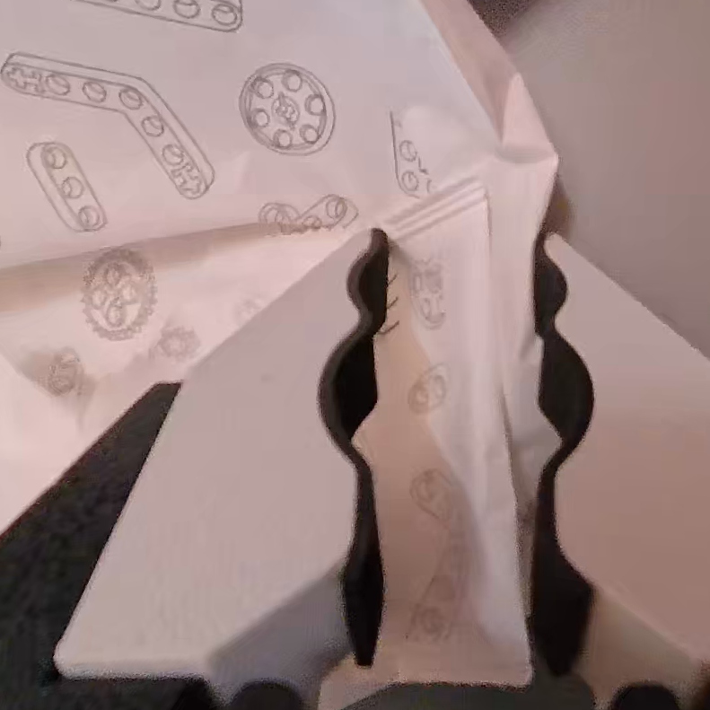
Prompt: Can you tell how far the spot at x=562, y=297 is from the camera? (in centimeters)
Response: ~11.2 centimeters.

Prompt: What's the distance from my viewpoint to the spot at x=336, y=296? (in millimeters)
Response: ~114 millimeters.

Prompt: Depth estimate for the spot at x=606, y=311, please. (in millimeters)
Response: ~105 millimeters.

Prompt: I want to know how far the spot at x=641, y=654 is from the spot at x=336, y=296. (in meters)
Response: ~0.068 meters.

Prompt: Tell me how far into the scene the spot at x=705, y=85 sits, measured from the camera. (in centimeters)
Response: ~13.7 centimeters.

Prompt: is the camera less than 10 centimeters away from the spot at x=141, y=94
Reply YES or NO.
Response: NO.

